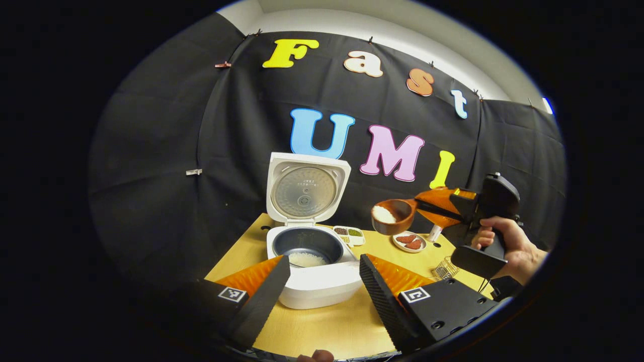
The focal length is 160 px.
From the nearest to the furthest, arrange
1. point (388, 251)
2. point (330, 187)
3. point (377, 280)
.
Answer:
point (377, 280), point (330, 187), point (388, 251)

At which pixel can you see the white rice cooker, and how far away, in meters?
(314, 262), 0.479 meters

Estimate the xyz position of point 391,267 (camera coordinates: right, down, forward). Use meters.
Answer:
(0.058, 0.077, 0.107)

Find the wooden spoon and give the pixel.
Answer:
[395,214]

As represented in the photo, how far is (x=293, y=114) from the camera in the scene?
0.735 meters

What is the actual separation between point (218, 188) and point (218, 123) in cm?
41.9

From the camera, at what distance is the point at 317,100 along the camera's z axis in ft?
2.366

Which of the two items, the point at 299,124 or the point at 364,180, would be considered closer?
the point at 299,124

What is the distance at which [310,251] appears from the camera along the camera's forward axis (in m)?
0.524

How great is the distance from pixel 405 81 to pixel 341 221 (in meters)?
1.059

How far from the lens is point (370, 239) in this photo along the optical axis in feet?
2.482

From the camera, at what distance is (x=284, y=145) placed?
780mm

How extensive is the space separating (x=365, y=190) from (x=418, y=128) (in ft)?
1.755

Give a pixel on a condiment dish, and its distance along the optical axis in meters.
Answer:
(349,234), 0.755 meters

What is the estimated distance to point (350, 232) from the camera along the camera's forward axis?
2.566 ft

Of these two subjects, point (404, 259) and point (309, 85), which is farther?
point (309, 85)

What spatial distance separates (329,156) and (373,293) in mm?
763

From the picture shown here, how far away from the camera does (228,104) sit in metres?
0.671

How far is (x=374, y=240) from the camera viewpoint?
748 mm

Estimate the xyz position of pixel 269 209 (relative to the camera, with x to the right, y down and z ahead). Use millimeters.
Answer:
(-155, 82, 458)
